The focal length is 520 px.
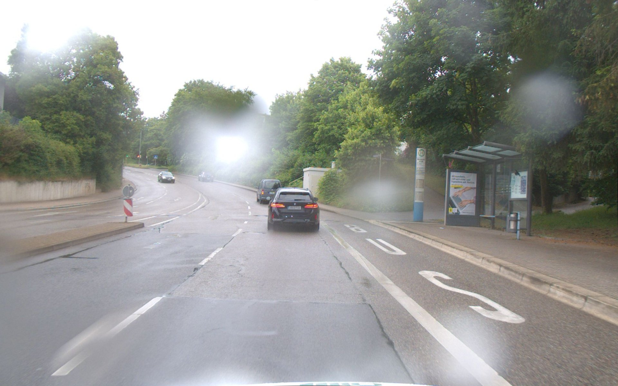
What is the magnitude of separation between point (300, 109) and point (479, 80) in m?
54.3

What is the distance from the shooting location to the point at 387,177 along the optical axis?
37297 millimetres

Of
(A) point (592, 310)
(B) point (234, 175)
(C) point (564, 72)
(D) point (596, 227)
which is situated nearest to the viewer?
(A) point (592, 310)

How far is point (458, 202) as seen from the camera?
22.1m

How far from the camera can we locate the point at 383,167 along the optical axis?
36.8 meters

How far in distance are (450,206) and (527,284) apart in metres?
13.2

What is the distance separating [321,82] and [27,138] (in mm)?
38676

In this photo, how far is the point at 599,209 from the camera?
2743 centimetres

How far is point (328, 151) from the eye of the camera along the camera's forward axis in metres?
58.8

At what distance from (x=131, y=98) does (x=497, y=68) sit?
31.5 meters

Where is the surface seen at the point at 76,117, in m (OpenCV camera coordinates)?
(-18.06, -5.22, 39.45)

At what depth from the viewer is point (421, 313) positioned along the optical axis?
6721 mm

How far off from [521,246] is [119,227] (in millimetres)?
12337

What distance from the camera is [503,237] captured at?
16.7m

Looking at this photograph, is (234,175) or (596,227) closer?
(596,227)

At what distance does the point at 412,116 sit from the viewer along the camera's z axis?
80.3 feet

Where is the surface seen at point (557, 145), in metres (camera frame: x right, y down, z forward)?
(7.21, -1.27, 15.44)

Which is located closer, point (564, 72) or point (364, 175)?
point (564, 72)

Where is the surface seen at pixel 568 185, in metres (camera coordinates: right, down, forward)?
(23.38, -0.35, 47.78)

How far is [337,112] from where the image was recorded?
188 feet

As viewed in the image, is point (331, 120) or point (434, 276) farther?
point (331, 120)

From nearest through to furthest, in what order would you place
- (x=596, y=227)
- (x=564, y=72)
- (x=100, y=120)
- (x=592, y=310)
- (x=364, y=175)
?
1. (x=592, y=310)
2. (x=564, y=72)
3. (x=596, y=227)
4. (x=364, y=175)
5. (x=100, y=120)

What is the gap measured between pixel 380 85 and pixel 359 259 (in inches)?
582
